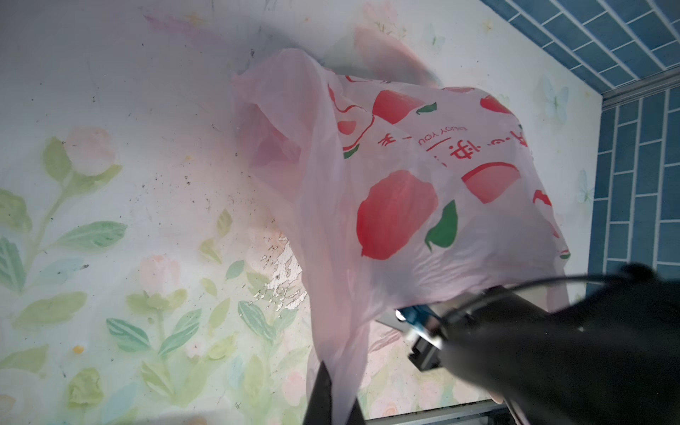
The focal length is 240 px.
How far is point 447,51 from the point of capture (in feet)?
1.392

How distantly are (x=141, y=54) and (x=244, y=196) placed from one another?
6.75 inches

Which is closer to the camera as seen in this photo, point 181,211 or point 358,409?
point 358,409

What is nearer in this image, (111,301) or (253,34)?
(111,301)

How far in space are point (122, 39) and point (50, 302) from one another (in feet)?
0.849

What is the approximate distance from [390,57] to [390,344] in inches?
16.84

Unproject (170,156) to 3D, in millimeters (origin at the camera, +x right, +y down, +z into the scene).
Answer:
(-179, -79, 267)

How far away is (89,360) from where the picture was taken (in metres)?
0.243

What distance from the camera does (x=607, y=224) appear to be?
642 mm

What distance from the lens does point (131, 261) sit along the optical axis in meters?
0.255

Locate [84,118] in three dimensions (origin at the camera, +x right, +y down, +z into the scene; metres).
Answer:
(-0.246, -0.107, 0.239)

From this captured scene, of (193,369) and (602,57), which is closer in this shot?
(193,369)

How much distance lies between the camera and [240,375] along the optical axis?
0.977 feet

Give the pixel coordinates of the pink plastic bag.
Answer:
(404, 191)

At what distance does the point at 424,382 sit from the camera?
0.413m

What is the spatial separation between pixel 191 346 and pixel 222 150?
0.713 ft

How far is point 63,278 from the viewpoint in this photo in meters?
0.235

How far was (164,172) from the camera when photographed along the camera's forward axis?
0.265 metres
